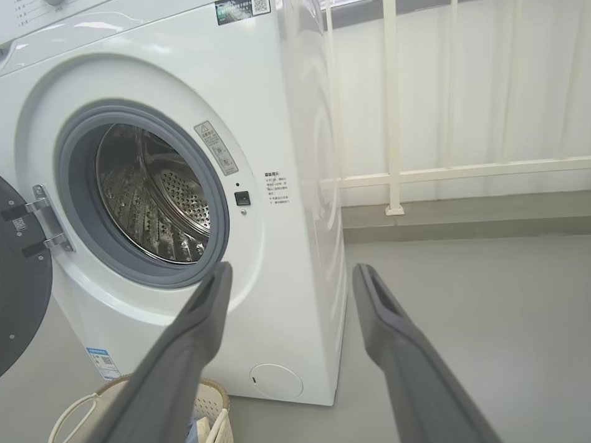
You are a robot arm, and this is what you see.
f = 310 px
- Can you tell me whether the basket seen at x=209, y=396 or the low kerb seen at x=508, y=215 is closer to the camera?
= basket
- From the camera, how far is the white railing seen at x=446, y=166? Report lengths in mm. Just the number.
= 1130
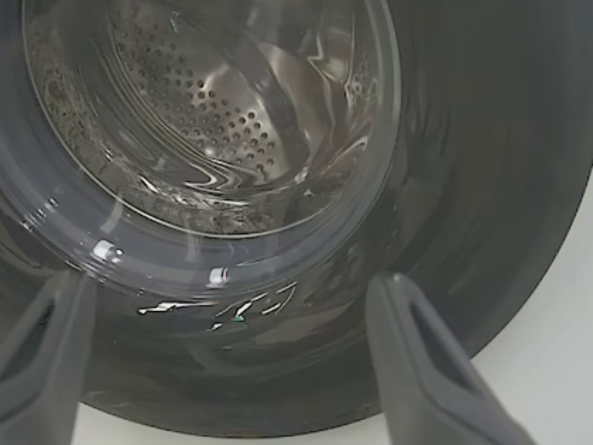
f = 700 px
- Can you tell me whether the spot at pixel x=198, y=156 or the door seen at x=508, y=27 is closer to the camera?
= door seen at x=508, y=27
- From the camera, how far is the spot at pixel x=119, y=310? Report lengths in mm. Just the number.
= 457
